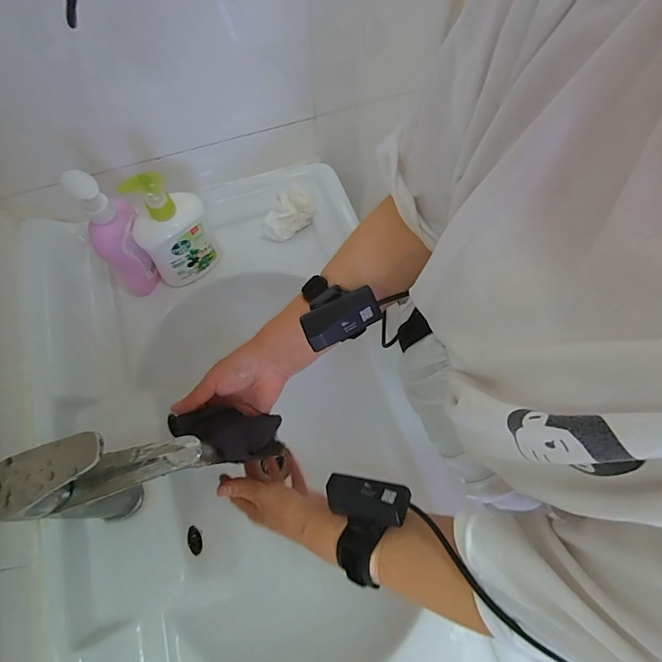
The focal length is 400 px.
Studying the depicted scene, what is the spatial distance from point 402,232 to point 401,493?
8.91 inches

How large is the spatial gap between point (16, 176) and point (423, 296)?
535mm

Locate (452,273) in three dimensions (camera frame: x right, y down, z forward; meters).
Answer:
(0.083, -0.039, 0.270)

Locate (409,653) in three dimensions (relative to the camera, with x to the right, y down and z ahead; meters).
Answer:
(0.081, 0.336, 0.414)

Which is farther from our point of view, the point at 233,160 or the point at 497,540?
the point at 233,160

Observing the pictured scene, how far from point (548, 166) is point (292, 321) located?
258 millimetres

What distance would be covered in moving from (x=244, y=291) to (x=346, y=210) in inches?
8.43

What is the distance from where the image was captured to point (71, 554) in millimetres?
410

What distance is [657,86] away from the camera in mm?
151

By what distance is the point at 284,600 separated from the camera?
0.495m

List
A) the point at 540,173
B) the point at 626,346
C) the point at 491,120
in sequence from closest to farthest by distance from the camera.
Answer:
the point at 626,346
the point at 540,173
the point at 491,120

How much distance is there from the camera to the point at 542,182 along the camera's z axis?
0.642ft

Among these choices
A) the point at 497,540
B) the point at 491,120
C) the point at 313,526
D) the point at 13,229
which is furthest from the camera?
the point at 13,229

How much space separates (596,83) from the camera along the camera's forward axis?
166 millimetres

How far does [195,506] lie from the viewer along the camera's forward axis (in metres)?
0.483

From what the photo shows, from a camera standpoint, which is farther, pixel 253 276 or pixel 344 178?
pixel 344 178

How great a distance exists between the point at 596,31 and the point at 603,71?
2.1 cm

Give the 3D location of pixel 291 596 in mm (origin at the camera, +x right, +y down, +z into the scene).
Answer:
(-49, 335, 502)

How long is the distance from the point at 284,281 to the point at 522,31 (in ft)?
1.457

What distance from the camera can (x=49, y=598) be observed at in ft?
1.266

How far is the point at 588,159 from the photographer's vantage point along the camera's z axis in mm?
177

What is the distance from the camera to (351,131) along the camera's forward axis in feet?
2.011

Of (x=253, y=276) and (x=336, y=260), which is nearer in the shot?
(x=336, y=260)
